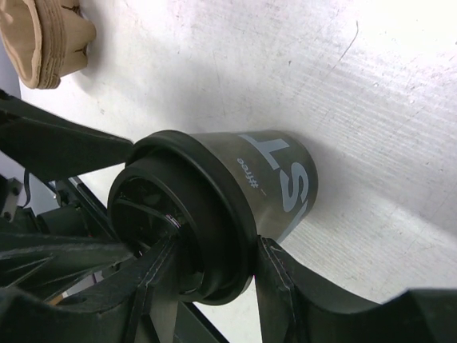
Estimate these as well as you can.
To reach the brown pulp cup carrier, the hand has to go left.
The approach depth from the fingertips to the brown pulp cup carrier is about 21.2 cm.
